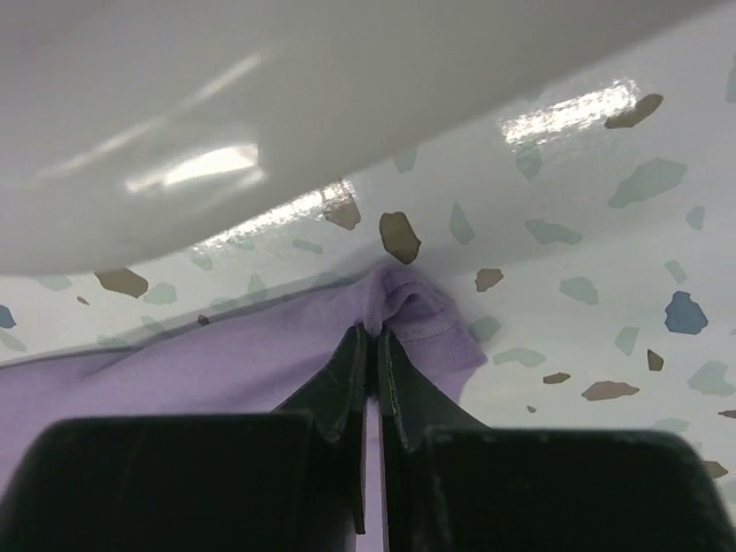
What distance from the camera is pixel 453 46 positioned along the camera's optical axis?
0.380 ft

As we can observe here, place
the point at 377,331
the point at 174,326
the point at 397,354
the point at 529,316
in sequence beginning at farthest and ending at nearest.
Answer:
the point at 174,326, the point at 529,316, the point at 377,331, the point at 397,354

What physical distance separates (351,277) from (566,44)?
0.096 meters

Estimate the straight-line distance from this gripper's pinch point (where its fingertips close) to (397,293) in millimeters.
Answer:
19

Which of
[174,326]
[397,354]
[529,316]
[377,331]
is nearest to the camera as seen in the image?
[397,354]

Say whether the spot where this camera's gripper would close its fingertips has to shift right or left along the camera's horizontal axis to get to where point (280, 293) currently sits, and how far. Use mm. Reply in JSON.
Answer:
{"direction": "left", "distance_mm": 36}

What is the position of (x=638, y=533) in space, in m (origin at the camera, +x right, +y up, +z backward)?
(0.017, -0.016, -0.029)

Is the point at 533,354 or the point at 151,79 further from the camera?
the point at 533,354

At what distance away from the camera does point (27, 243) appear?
0.172m

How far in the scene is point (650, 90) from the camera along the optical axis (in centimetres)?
11.6

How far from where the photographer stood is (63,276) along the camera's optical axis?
180 mm

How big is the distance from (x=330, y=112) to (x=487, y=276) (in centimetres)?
7.5

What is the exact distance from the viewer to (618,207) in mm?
137

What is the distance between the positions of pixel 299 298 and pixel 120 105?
8.4 centimetres

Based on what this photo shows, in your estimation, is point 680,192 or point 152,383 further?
point 152,383

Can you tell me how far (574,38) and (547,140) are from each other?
1.02 inches

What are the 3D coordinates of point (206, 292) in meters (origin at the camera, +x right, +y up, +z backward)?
(-0.067, -0.004, -0.176)

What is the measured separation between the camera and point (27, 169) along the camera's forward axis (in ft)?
0.499

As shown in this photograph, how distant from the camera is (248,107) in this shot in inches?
5.17

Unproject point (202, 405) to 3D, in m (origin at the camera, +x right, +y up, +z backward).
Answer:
(-0.079, -0.055, -0.204)

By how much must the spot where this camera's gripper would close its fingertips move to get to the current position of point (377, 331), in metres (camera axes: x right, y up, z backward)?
(0.002, 0.002, 0.005)

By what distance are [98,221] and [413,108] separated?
0.392 feet

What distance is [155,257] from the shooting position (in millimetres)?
169

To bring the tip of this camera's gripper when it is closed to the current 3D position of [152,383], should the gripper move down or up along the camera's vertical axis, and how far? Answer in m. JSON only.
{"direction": "down", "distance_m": 0.027}

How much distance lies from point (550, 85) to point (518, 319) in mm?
81

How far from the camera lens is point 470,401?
0.197 meters

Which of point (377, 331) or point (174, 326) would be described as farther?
point (174, 326)
